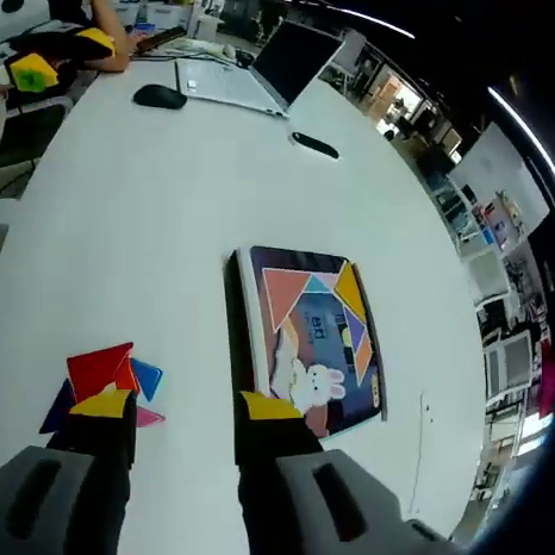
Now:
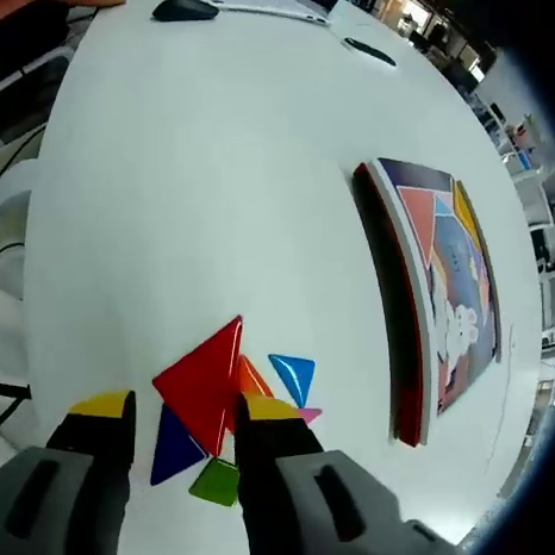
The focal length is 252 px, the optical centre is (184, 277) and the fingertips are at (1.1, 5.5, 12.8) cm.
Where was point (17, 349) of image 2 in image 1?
out of view
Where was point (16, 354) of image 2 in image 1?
out of view
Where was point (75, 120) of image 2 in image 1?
[53, 176]
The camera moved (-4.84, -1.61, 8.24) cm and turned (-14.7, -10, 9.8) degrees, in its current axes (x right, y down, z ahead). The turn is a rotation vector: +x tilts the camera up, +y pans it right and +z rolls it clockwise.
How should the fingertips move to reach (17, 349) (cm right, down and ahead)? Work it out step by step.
In image 1: out of view, so can't triangulate
Estimated depth: about 14.5 cm
Right of the camera: about -11.9 cm
Down from the camera: about 5.2 cm
From the fingertips = (right, down, depth) - fingertips = (-11.9, 5.2, 14.5) - (1.1, 5.5, 12.8) = (-13.0, -0.3, 1.7) cm
Would closing now pinch that exact spot? no
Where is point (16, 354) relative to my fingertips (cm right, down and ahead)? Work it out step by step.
In image 1: out of view, so can't triangulate
Estimated depth: about 14.4 cm
Right of the camera: about -12.0 cm
Down from the camera: about 5.5 cm
From the fingertips = (right, down, depth) - fingertips = (-12.0, 5.5, 14.4) - (1.1, 5.5, 12.8) = (-13.1, 0.0, 1.6) cm
Would closing now pinch that exact spot? no
